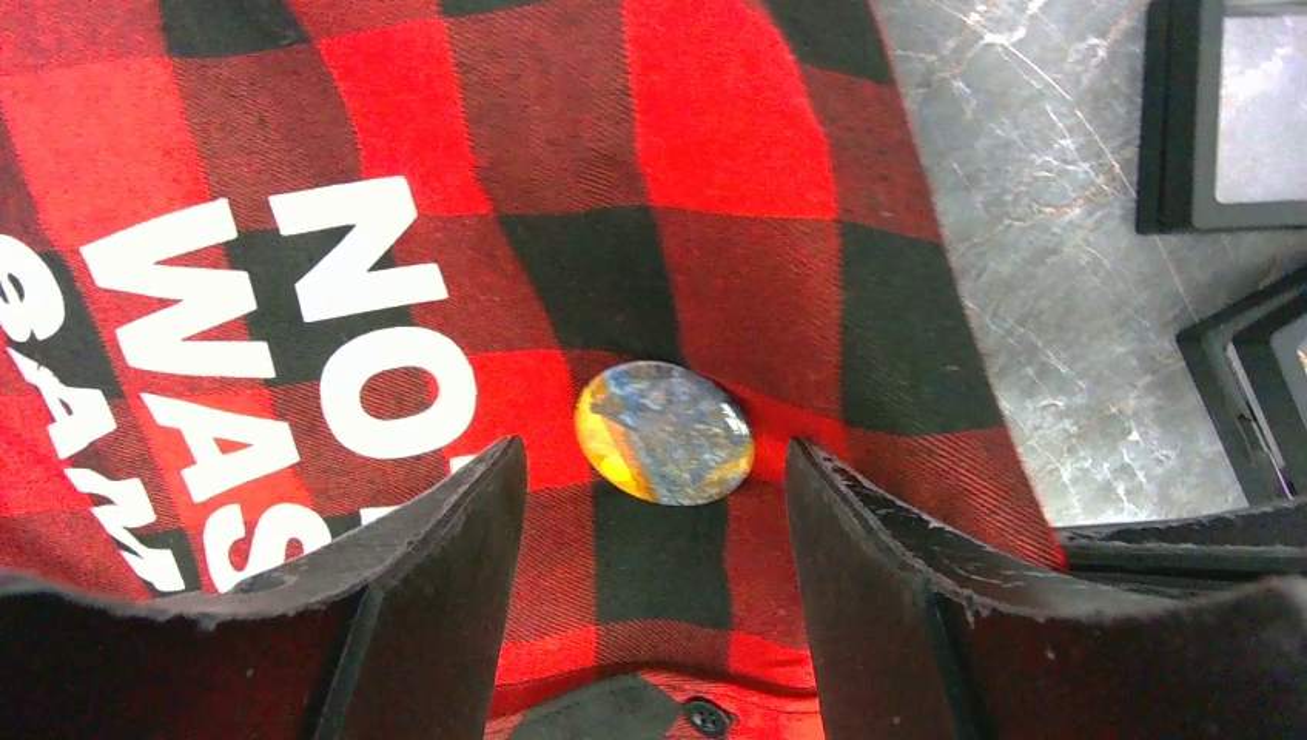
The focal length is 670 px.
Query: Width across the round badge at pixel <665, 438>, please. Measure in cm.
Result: 4.3 cm.
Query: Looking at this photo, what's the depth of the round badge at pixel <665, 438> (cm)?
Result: 15.7 cm.
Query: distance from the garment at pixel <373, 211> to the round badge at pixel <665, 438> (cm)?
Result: 8.7 cm.
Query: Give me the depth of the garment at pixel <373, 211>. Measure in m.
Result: 0.157 m.
